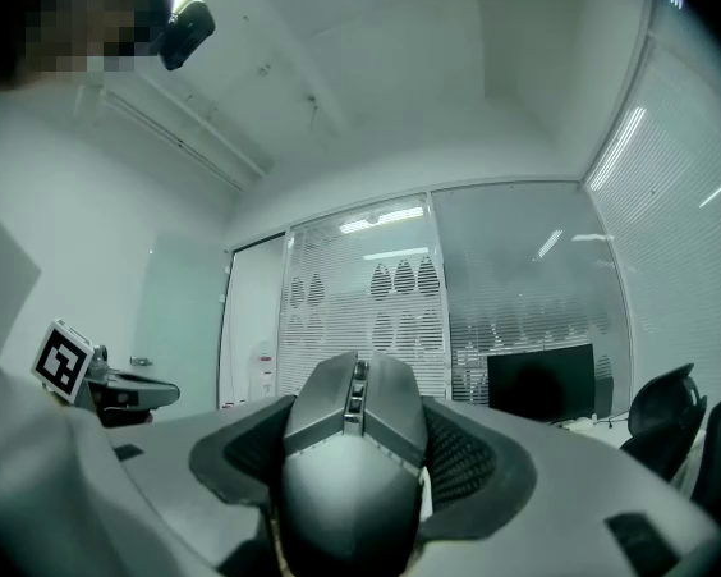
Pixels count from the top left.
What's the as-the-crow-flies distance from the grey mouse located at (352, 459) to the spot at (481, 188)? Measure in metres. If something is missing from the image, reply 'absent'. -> 1.58
